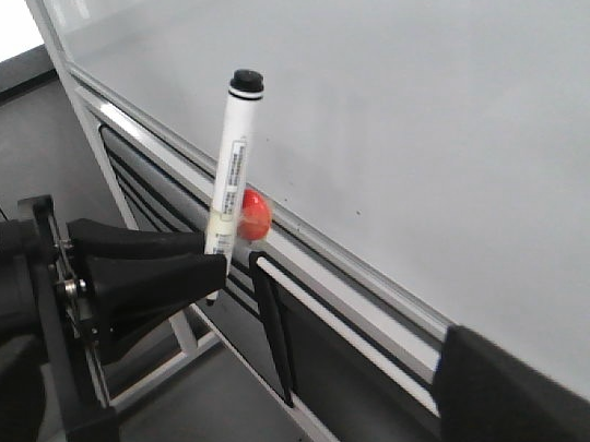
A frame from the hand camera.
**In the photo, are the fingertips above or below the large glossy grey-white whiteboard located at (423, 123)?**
below

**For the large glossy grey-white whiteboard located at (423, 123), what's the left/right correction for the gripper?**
right by 8.4 cm

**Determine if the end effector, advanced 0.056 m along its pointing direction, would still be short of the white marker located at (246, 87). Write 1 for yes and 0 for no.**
1

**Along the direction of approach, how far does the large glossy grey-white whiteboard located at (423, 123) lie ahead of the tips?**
15.0 cm

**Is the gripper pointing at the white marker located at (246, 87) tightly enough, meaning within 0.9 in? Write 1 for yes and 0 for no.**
0

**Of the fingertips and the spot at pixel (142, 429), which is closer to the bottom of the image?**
the spot at pixel (142, 429)

